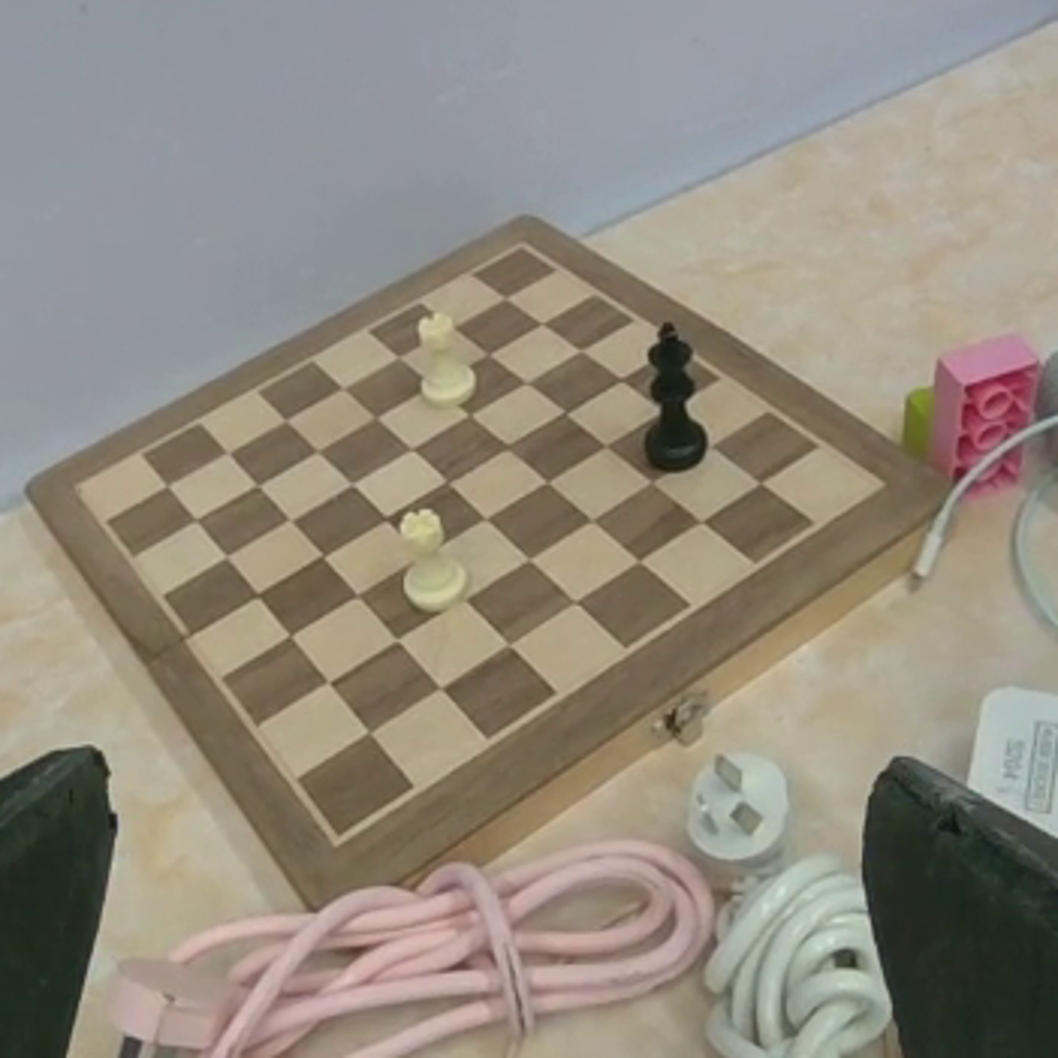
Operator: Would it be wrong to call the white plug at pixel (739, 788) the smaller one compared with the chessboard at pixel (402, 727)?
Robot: no
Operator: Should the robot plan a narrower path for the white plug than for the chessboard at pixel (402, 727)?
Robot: yes
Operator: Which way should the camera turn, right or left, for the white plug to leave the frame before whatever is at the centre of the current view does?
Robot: left
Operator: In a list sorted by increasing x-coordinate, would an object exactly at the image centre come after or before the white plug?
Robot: before
